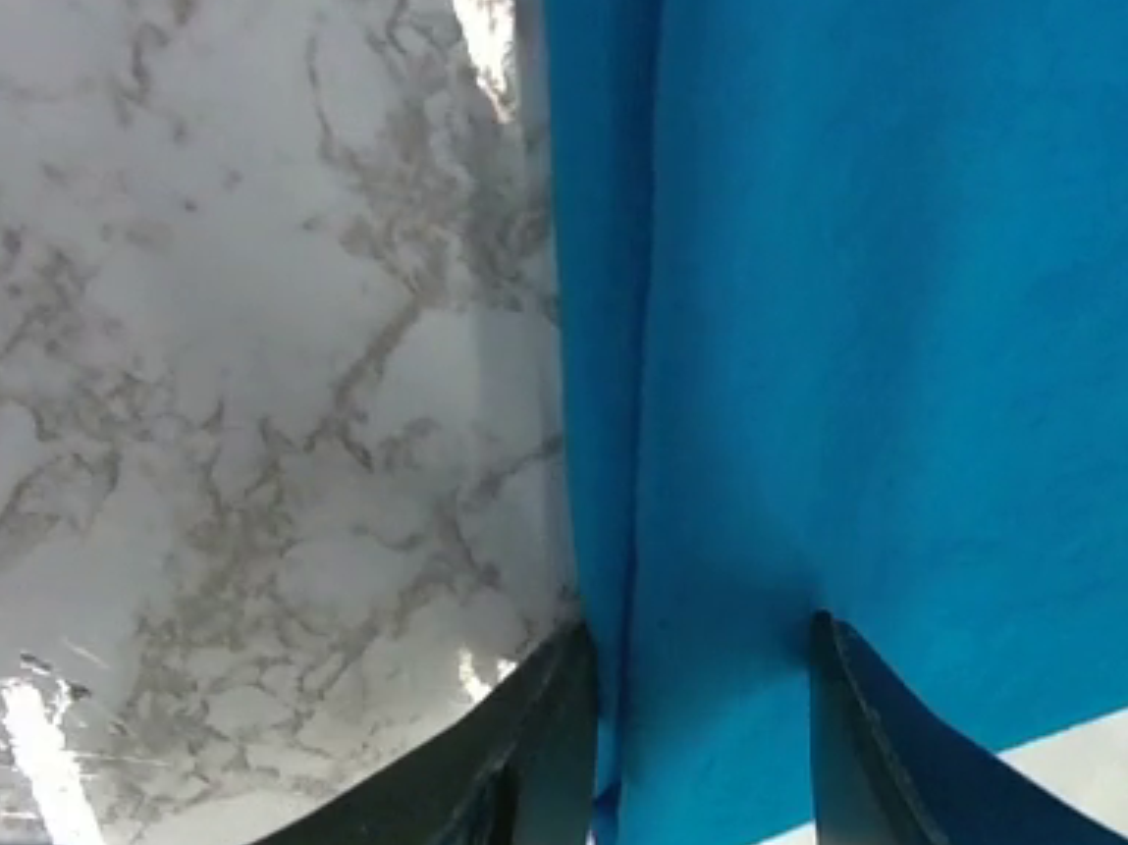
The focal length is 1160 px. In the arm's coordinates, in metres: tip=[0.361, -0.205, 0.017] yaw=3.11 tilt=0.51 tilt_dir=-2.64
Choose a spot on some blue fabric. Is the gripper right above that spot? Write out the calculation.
Blue fabric: at (1094, 198)
Spot straight below the gripper: (689, 640)
Gap right in the image ≈ 0.053 m
Gap up in the image ≈ 0.051 m
Image right, in the arm's axes = (cos(yaw), sin(yaw)) = (cos(3.11), sin(3.11)) = (-1.000, 0.032)
Image up, in the arm's axes = (-sin(yaw), cos(yaw)) = (-0.032, -1.000)
Move = gap right · image right + gap up · image up = 0.053 · (-1.000, 0.032) + 0.051 · (-0.032, -1.000) = (-0.055, -0.049) m
Target = tip + move = (0.361, -0.205) + (-0.055, -0.049) = (0.306, -0.254) m
Distance to move = √((-0.055)² + (-0.049)²) = 0.074 m
Lined up (within 0.02 m)? 0.074 ≥ 0.02, so no
